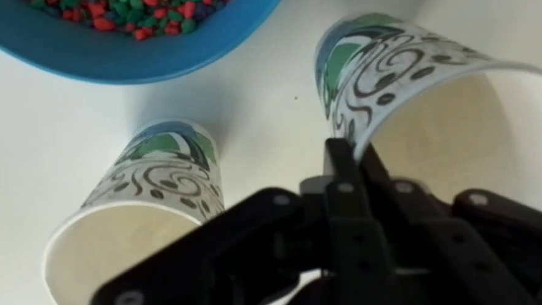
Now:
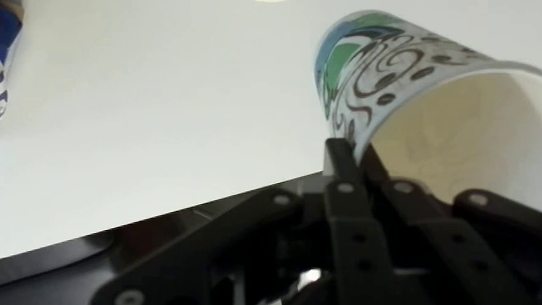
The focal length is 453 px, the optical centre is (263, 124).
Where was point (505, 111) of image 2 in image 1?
moved
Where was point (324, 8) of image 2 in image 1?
hidden
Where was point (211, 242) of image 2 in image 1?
on the gripper
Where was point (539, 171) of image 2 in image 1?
moved
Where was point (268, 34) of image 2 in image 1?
hidden
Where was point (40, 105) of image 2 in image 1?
out of view
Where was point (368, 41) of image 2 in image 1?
moved
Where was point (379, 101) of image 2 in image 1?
moved
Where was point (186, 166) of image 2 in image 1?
out of view
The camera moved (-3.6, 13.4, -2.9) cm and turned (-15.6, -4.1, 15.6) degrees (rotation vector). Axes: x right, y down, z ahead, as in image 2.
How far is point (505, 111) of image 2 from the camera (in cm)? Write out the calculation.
Same point in image 1: it moved, so can't triangulate
Estimated depth ≈ 18.6 cm
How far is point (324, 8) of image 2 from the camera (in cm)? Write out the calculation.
Same point in image 1: hidden, so can't triangulate
Estimated depth ≈ 41.6 cm
